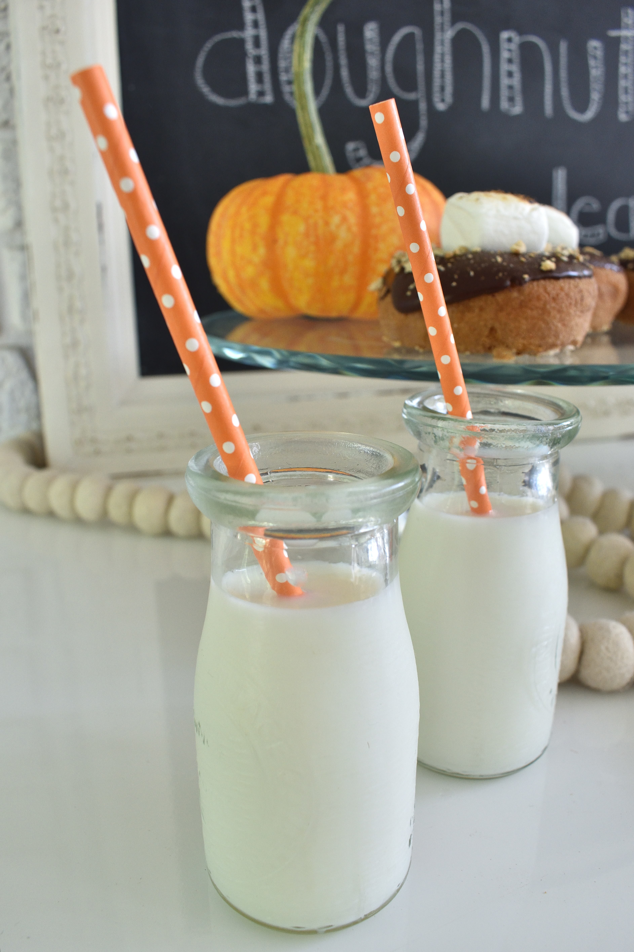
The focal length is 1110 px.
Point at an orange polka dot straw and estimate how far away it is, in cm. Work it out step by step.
Pixel: (173, 298)
Opposite edges: (85, 69), (287, 591)
Size in pixels = √((287 - 85)² + (591 - 69)²) = 560 px
Actual size ≈ 11.9 cm
Depth = focal length × actual size / size in pixels = 1110 × 11.9 / 560 = 23.6 cm
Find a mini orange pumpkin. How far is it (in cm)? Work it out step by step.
Pixel: (310, 242)
Opposite edges: (209, 266), (441, 209)
Size in pixels = √((441 - 209)² + (266 - 209)²) = 239 px
Actual size ≈ 10.0 cm
Depth = focal length × actual size / size in pixels = 1110 × 10.0 / 239 = 46.4 cm
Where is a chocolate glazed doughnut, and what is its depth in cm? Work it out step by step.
Pixel: (496, 302)
Opposite edges: (378, 304), (595, 298)
Size in pixels = √((595 - 378)² + (304 - 298)²) = 217 px
Actual size ≈ 6.9 cm
Depth = focal length × actual size / size in pixels = 1110 × 6.9 / 217 = 35.3 cm
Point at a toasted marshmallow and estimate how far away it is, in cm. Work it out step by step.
Pixel: (492, 222)
Opposite edges: (442, 220), (548, 225)
Size in pixels = √((548 - 442)² + (225 - 220)²) = 106 px
Actual size ≈ 3.5 cm
Depth = focal length × actual size / size in pixels = 1110 × 3.5 / 106 = 36.7 cm
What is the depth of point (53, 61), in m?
0.473
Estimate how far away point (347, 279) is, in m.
0.468
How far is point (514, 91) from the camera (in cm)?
53.0
